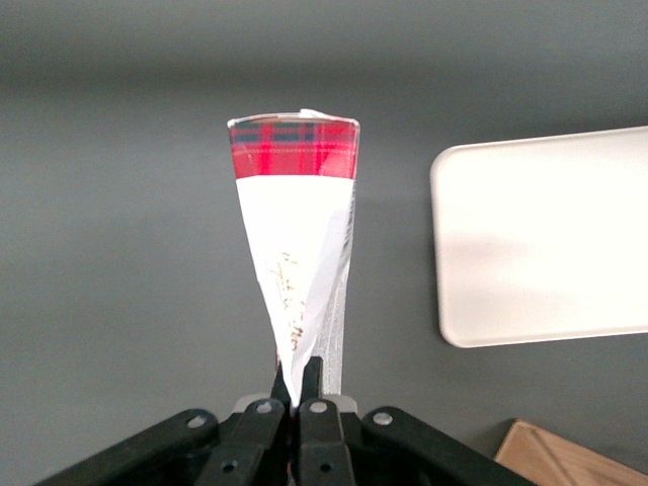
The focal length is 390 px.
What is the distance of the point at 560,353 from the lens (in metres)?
0.529

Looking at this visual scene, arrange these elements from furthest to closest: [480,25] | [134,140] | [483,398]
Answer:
[483,398]
[134,140]
[480,25]

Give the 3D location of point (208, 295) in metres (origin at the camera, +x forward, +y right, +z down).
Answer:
(0.533, -0.161, 0.064)

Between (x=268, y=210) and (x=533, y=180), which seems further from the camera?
(x=533, y=180)

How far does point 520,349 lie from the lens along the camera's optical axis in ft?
1.738

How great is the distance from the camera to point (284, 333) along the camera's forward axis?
0.447ft

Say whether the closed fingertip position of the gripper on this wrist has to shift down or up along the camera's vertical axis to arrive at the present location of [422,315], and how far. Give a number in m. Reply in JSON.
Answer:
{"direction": "down", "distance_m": 0.038}

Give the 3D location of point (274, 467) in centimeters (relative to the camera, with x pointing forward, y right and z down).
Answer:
(10.4, -1.4, 5.9)

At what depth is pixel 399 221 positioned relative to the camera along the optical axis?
0.506 m

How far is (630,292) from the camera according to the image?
0.508m

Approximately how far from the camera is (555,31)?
0.462 m

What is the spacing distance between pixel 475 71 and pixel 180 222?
416 mm

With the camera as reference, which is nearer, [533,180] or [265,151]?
[265,151]

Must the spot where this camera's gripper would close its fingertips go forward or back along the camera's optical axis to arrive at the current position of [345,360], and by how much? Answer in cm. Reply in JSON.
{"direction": "forward", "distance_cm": 37.9}

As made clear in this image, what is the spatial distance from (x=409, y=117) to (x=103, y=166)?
39.7 cm

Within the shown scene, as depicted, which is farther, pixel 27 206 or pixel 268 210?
pixel 27 206

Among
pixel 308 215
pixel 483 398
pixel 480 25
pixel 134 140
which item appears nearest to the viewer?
pixel 308 215

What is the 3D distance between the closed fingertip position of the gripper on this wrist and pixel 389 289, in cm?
37.1

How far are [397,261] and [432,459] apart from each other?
430mm

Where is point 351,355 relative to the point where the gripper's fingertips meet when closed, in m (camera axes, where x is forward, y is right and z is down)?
(0.377, 0.046, 0.096)

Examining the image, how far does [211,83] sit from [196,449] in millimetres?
475

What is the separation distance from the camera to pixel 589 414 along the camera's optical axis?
21.34 inches

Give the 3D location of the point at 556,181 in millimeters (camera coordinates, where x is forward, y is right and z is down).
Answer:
(488, 287, -83)

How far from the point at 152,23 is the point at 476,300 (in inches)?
21.15

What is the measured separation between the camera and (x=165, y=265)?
1.733 ft

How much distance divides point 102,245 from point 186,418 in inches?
19.56

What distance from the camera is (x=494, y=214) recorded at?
498mm
